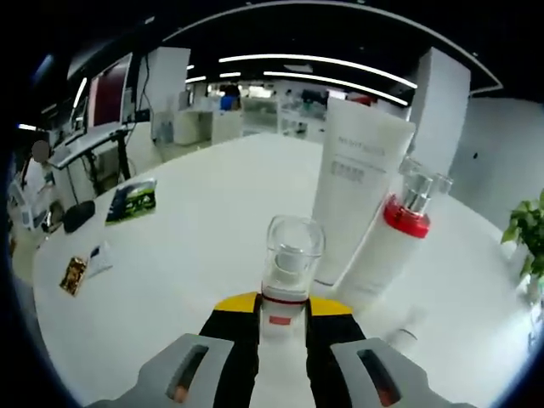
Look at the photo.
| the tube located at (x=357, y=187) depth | 0.111 m |
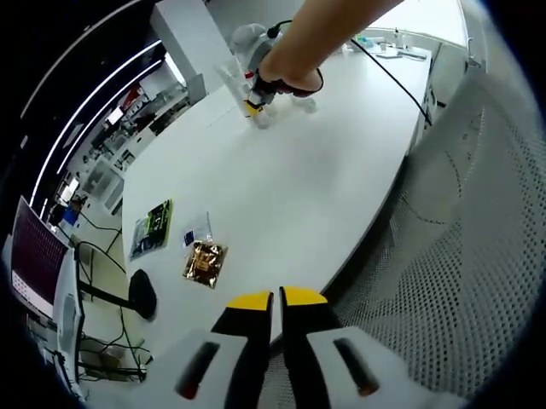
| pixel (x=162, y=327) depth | 0.196 m |
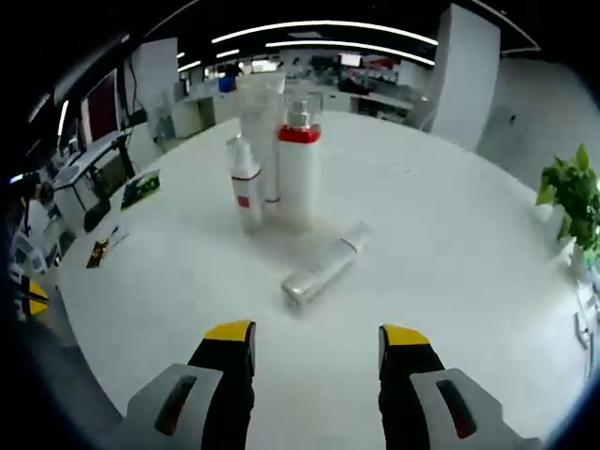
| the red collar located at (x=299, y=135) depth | 0.169 m |
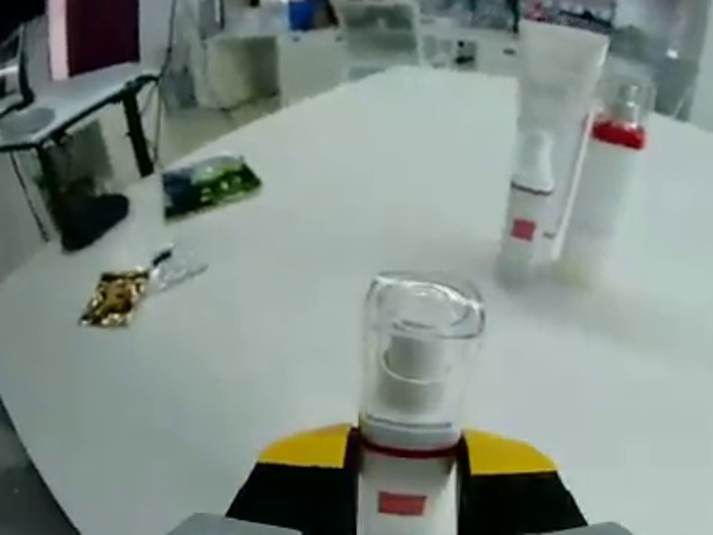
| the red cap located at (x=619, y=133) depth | 0.198 m |
